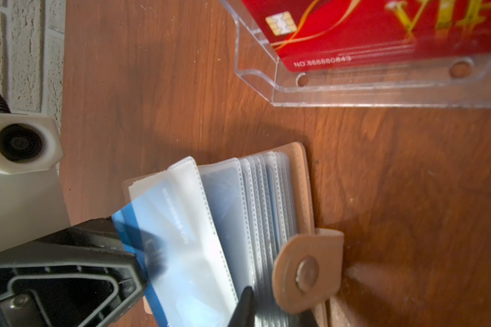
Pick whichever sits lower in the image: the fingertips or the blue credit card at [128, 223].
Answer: the fingertips
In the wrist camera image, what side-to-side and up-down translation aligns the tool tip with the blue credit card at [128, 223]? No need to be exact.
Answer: 9 cm left, then 1 cm up
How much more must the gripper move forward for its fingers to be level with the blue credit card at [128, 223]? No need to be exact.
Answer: 4 cm
